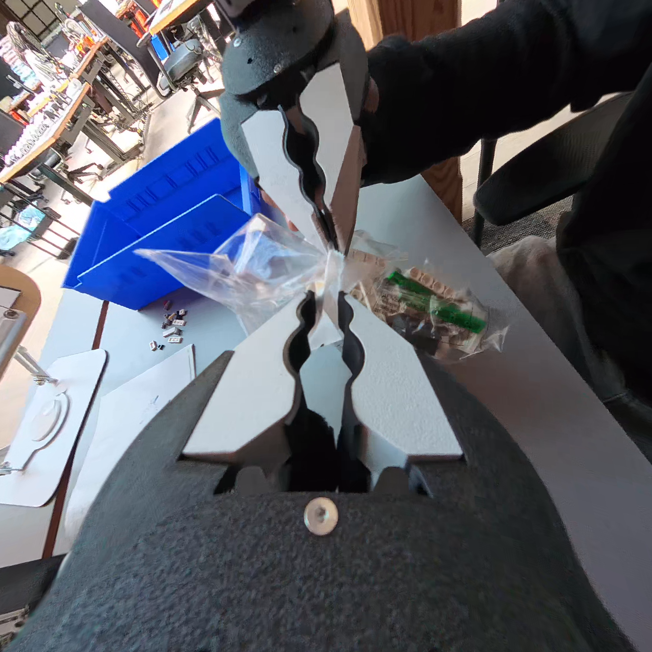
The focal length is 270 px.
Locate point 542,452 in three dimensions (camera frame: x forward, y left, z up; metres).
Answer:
(0.193, -0.153, -0.090)

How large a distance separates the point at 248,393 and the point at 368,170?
0.257 m

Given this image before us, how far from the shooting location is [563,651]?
0.120 feet

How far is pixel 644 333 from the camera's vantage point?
27.3 centimetres

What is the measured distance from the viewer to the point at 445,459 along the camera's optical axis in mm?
63

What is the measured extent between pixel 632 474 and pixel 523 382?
0.248 feet

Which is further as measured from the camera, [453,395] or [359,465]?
[359,465]

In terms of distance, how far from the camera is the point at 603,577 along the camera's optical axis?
0.524 feet

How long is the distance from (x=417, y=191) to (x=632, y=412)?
34.3cm

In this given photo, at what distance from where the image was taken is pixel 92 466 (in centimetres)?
34.4

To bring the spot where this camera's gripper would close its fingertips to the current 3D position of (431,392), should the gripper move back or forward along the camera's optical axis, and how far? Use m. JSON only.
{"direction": "back", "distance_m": 0.072}

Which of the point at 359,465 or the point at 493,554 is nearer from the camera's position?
the point at 493,554

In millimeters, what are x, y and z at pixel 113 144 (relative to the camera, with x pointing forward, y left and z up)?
(3289, 2558, 2178)

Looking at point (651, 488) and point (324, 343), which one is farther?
point (651, 488)

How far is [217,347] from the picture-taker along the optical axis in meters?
0.363

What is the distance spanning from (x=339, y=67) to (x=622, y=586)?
326 millimetres

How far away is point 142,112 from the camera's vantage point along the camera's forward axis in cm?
382.2

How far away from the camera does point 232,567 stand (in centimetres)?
4.3

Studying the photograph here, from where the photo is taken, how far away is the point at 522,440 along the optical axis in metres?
0.200

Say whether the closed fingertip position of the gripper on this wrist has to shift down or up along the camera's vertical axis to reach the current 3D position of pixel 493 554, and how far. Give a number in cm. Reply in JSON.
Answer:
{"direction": "down", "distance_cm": 5.2}

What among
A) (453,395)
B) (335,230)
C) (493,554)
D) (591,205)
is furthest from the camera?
(591,205)

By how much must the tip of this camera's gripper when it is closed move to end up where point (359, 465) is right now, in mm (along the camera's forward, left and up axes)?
(81, -29, -133)

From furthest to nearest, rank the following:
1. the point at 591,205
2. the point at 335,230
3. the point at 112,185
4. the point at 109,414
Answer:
the point at 112,185, the point at 109,414, the point at 591,205, the point at 335,230

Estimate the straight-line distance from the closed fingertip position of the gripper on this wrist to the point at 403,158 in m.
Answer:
0.203

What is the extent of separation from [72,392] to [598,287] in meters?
0.751

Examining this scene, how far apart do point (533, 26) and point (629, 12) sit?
0.210 feet

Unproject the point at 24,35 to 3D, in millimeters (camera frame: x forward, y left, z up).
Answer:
(3036, 3341, 3225)
